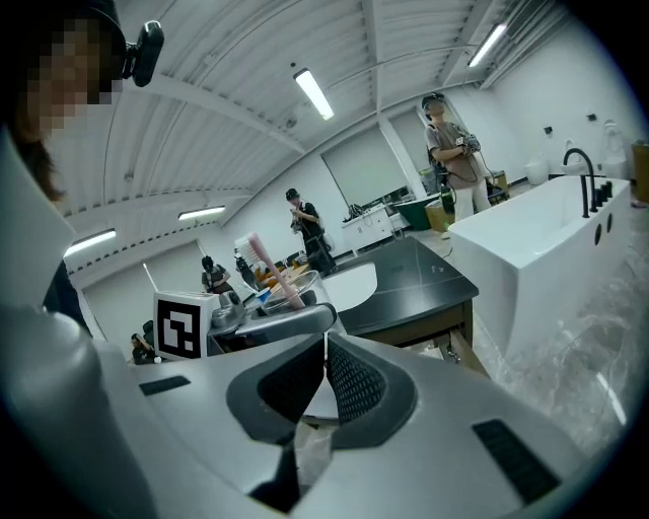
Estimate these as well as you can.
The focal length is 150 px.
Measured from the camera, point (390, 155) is 3.07 m away.
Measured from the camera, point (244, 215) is 4.28 m away.
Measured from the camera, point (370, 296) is 0.37 m away.
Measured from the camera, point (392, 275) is 0.41 m away.
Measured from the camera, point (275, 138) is 2.18 m away.
